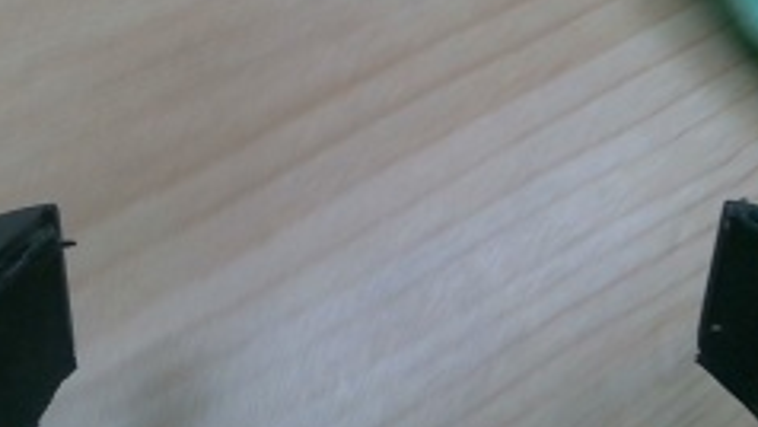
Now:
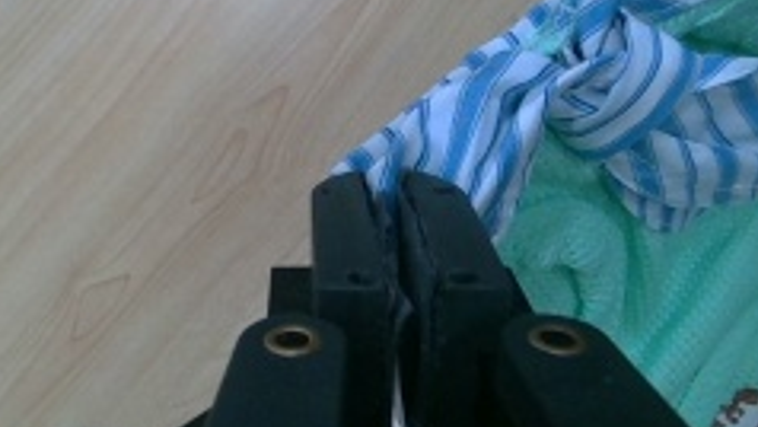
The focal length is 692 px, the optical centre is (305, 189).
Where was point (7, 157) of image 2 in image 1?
out of view
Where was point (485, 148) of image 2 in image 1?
moved
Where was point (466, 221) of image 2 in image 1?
on the gripper
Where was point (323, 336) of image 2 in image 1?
on the gripper
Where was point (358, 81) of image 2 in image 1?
out of view
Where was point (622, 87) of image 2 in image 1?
out of view
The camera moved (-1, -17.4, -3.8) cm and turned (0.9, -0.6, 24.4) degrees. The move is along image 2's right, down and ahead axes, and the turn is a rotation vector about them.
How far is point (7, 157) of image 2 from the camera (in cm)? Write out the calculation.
Same point in image 1: out of view, so can't triangulate
Depth ≈ 30.3 cm
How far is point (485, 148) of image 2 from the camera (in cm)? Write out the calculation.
Same point in image 1: it moved, so can't triangulate
Depth ≈ 9.8 cm
